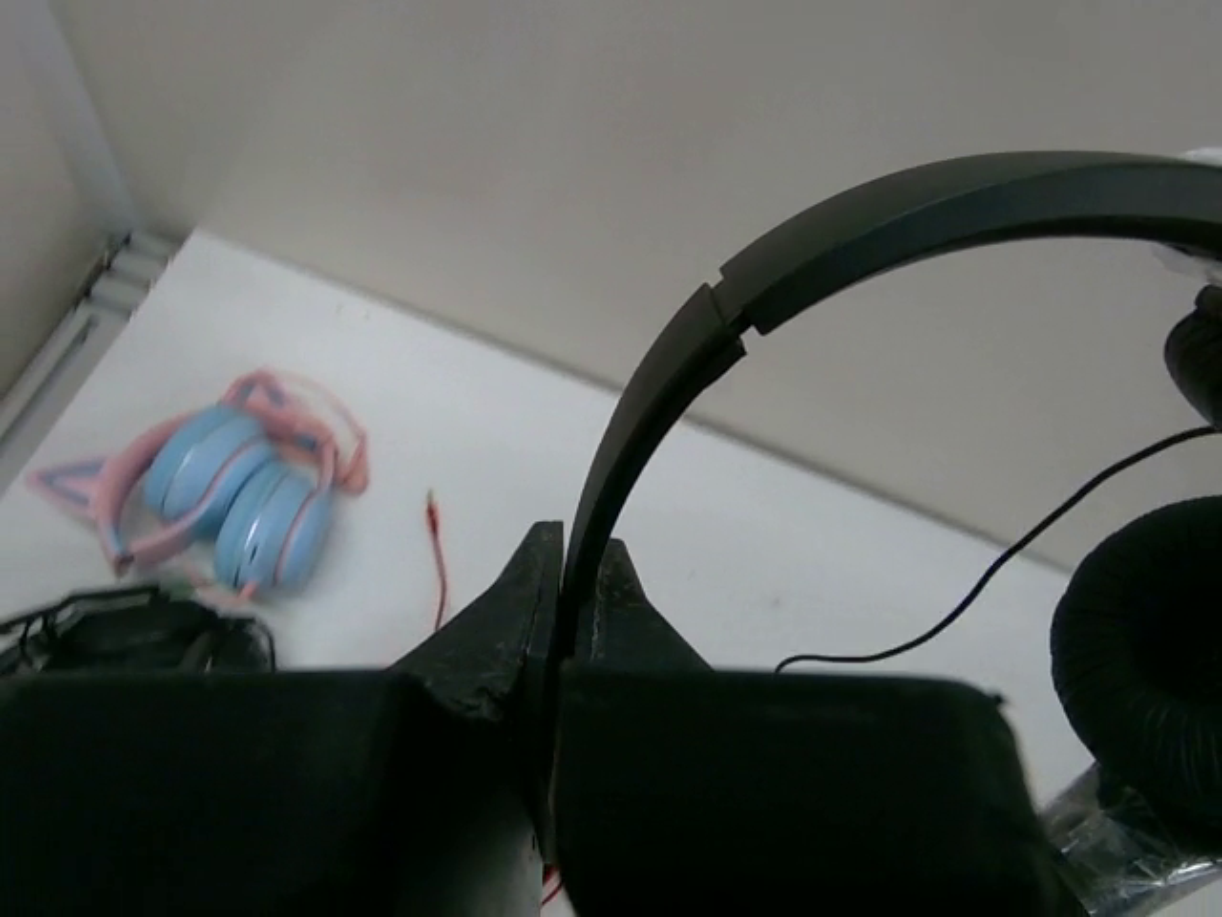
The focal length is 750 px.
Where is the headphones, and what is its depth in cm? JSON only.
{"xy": [218, 469], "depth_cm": 47.7}
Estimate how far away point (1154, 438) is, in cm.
57.9
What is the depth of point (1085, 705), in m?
0.16
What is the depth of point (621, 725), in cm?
3.3
